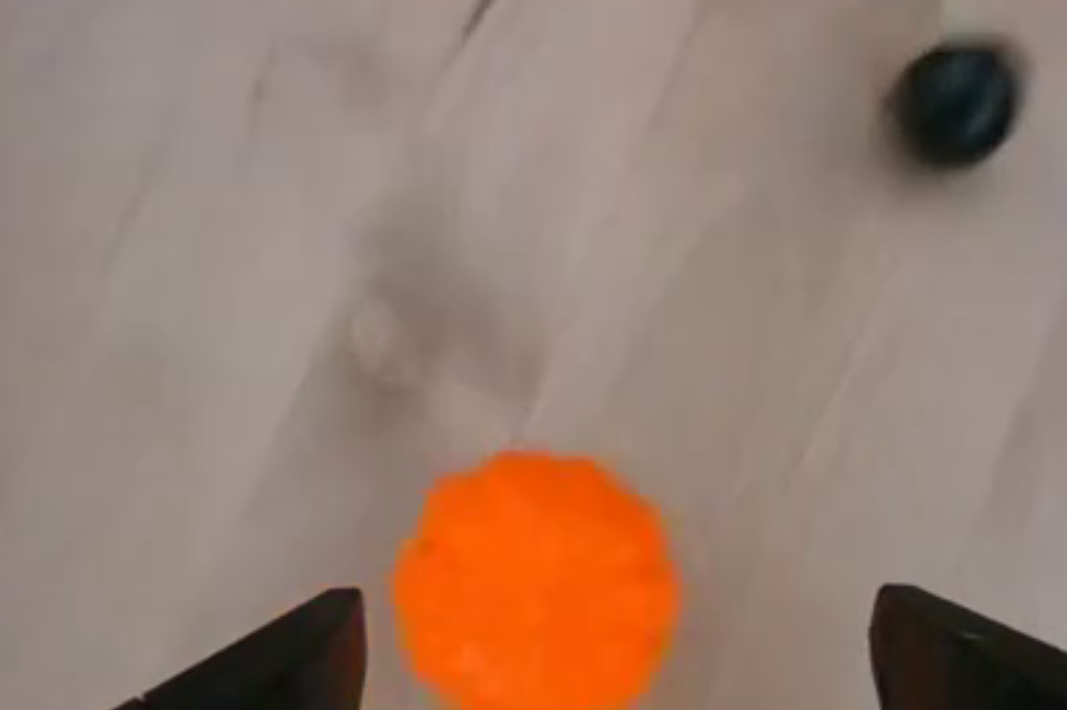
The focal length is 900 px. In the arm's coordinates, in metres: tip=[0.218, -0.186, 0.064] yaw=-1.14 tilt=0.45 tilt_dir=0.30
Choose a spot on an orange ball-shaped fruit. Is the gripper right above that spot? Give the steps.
Orange ball-shaped fruit: at (534, 587)
Going straight down, the gripper lands at: (559, 607)
Error right in the picture ≈ -0.004 m
Error up in the picture ≈ 0.003 m
Picture right, in the arm's axes = (cos(yaw), sin(yaw)) = (cos(-1.14), sin(-1.14)) = (0.418, -0.909)
Picture up, in the arm's axes = (-sin(yaw), cos(yaw)) = (0.909, 0.418)
Move = error right × picture right + error up × picture up = -0.004 × (0.418, -0.909) + 0.003 × (0.909, 0.418) = (0.001, 0.005) m
Target = tip + move = (0.218, -0.186) + (0.001, 0.005) = (0.219, -0.181) m
Length of the move = √(0.001² + 0.005²) = 0.005 m
Lined up (within 0.02 m)? 0.005 < 0.02, so yes
